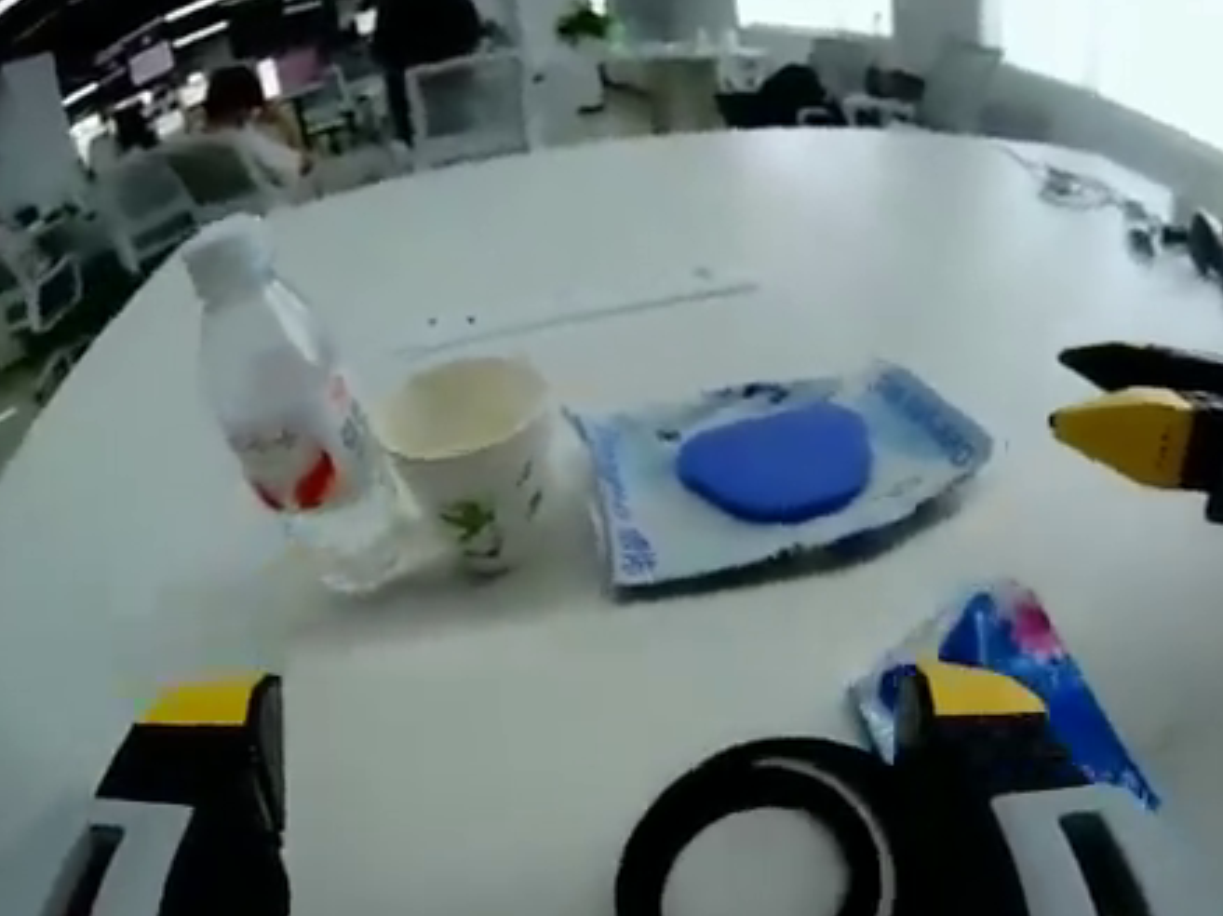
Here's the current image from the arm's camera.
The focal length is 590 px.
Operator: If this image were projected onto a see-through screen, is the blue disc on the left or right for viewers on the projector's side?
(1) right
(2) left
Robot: (1)
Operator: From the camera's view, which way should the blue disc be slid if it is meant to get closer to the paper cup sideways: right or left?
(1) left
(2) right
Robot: (1)
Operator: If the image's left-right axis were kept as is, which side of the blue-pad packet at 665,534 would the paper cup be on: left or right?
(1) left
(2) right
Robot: (1)
